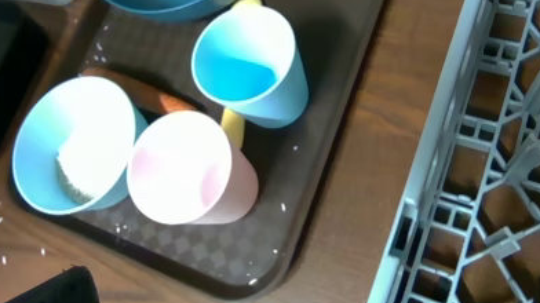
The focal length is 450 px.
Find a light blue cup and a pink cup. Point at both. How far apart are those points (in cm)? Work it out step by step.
Light blue cup: at (87, 105), depth ≈ 40.2 cm
Pink cup: at (192, 176), depth ≈ 36.1 cm
Gap in the image plane ≈ 12.2 cm
Depth gap = 40.2 - 36.1 = 4.1 cm
Distance = sqrt(gap in the image plane^2 + depth gap^2) = sqrt(12.2^2 + 4.1^2) = 12.9 cm
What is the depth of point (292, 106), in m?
0.350
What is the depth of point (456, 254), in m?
0.313
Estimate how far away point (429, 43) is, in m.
0.373
